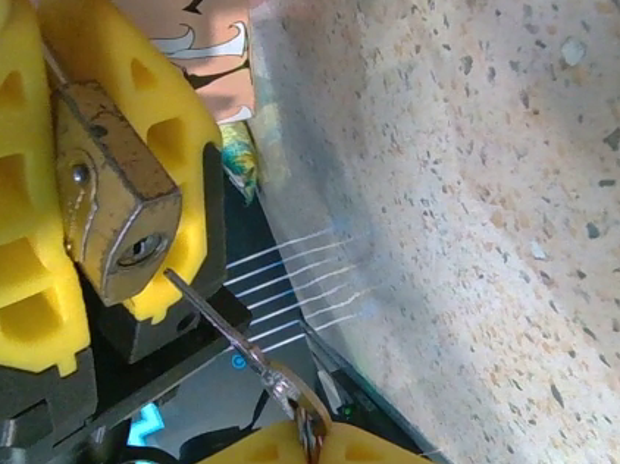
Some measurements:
1. is the spot at x=318, y=46 nearer to camera compared to the spot at x=80, y=215
No.
2. is the spot at x=84, y=328 nearer to camera compared to the spot at x=344, y=88
Yes.
3. Could you tell me how far apart the spot at x=84, y=328 and the spot at x=344, y=88 really are? Report lengths in cm.
It's about 11.9 centimeters.
4. In this image, is the spot at x=591, y=275 over 6.7 centimeters away from the camera?
Yes.
5. What's the distance from my viewpoint to the spot at x=501, y=13? Report lengths in cm.
Its depth is about 9.4 centimeters.
6. Camera distance of the spot at x=56, y=28? Report lengths in cm.
Estimated at 9.4 centimeters.
7. Please give distance of the spot at x=80, y=215 from the spot at x=318, y=46. Report lengths in cm.
That's roughly 13.1 centimeters.
